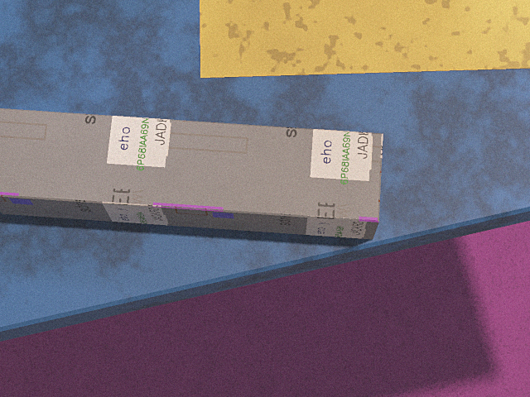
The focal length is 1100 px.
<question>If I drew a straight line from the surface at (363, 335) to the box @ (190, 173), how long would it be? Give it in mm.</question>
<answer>759 millimeters</answer>
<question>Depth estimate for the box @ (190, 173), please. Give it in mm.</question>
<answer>558 millimeters</answer>
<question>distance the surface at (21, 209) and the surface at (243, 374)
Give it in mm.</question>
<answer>726 millimeters</answer>
